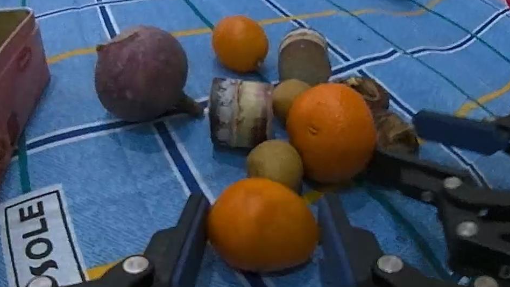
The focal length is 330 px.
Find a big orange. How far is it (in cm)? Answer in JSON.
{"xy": [330, 132], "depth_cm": 13.7}
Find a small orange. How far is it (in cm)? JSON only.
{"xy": [263, 231], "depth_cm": 10.2}
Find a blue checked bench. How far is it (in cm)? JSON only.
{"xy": [380, 31], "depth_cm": 30.4}
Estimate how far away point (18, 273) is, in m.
0.094
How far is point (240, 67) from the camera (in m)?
0.211
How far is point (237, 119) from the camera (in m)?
0.149
